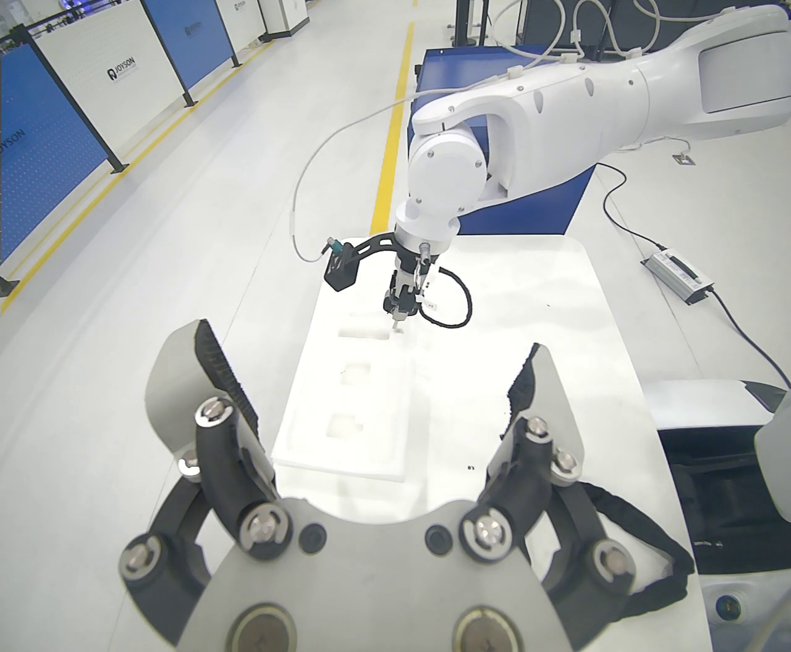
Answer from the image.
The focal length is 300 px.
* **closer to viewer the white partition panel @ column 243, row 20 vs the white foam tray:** the white foam tray
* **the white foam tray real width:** 199 millimetres
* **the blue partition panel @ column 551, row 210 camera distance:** 698 millimetres
